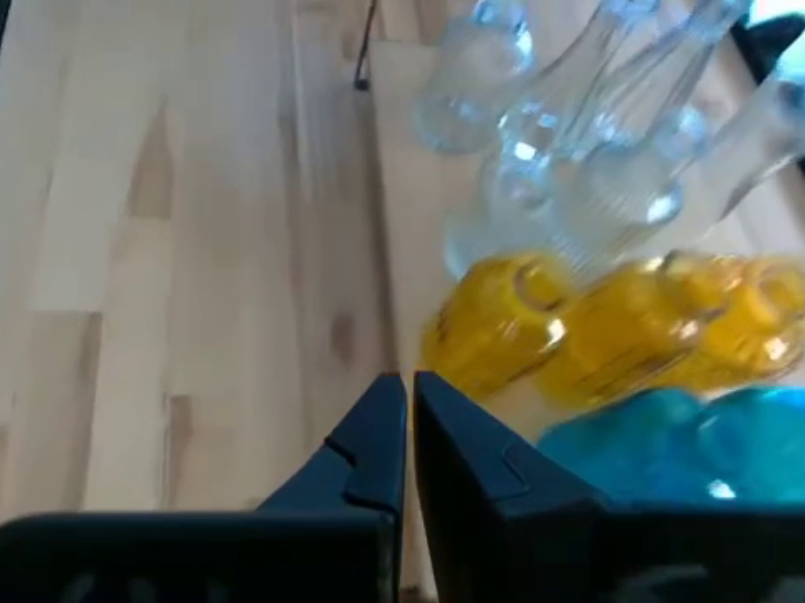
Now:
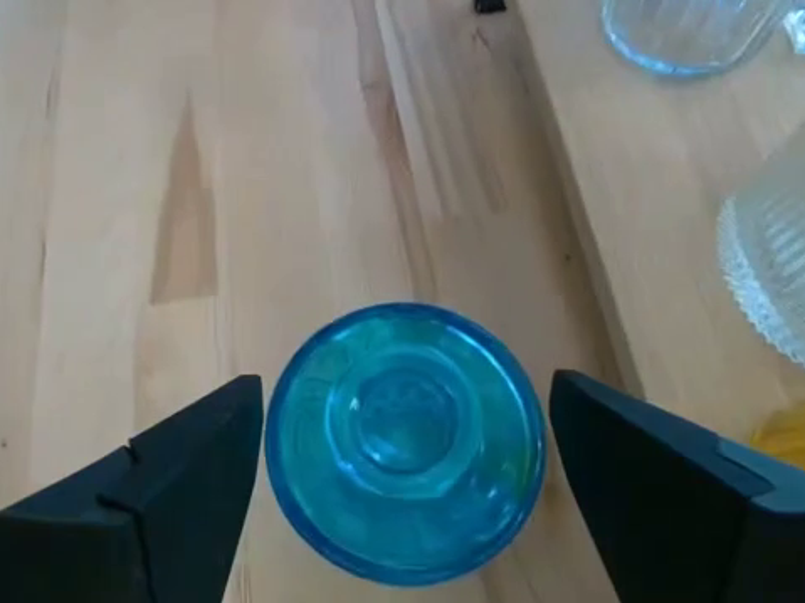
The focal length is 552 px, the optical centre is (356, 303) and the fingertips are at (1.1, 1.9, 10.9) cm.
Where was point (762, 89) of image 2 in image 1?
[481, 166]
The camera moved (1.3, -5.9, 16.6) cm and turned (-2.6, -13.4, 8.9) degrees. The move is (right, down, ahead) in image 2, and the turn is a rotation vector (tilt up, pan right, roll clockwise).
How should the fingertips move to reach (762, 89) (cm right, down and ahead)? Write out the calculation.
In image 1: (481, 166)
Lens distortion: small
Without the rotation = (481, 166) rotated by (2.6, 13.4, -8.9) degrees = (601, 96)
Parallax in x = 601 - 762 = -161 px
Pixels from centre = 601 - 356 = 245 px
Depth = (focal length · move right - pixels from centre · move ahead) / parallax = (552 · 1.3 - 245 · 16.6) / (-161) = (717.6 - 4067) / (-161) = -3349.4 / (-161) = 20.8 cm
Right of the camera ≈ 15.5 cm
Down from the camera ≈ -8.2 cm
From the fingertips = (right, down, depth) - fingertips = (15.5, -8.2, 20.8) - (1.1, 1.9, 10.9) = (14.4, -10.1, 9.9) cm
Is that point where the fingertips would close? no
